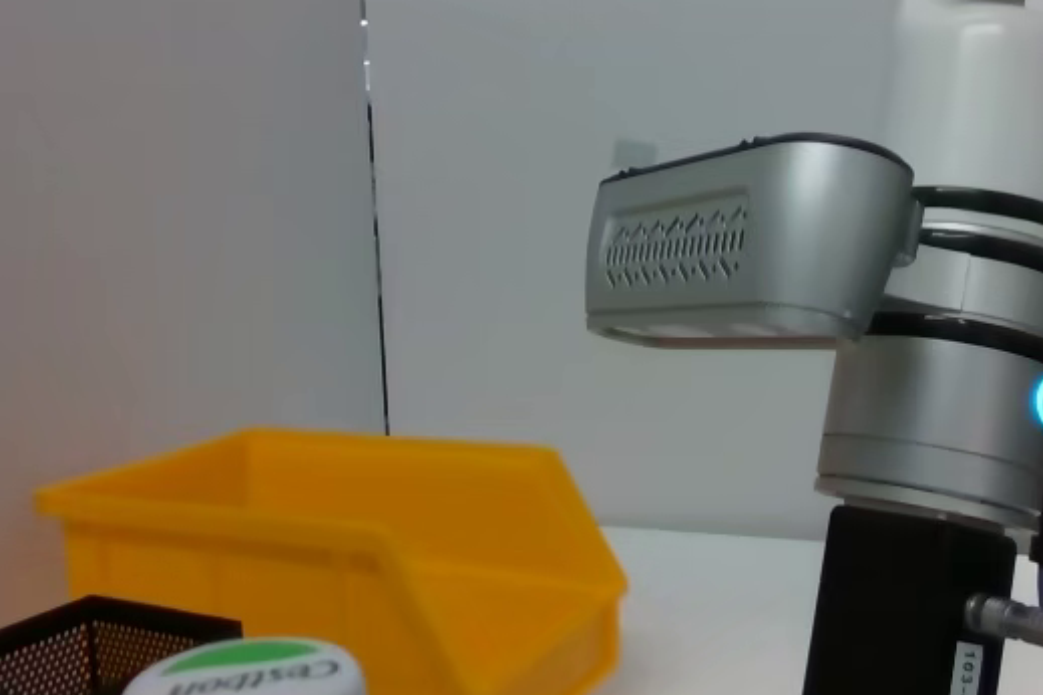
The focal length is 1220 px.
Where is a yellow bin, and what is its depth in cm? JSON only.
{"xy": [453, 561], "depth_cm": 59.5}
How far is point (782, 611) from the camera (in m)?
0.698
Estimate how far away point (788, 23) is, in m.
0.815
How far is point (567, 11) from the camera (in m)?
0.859
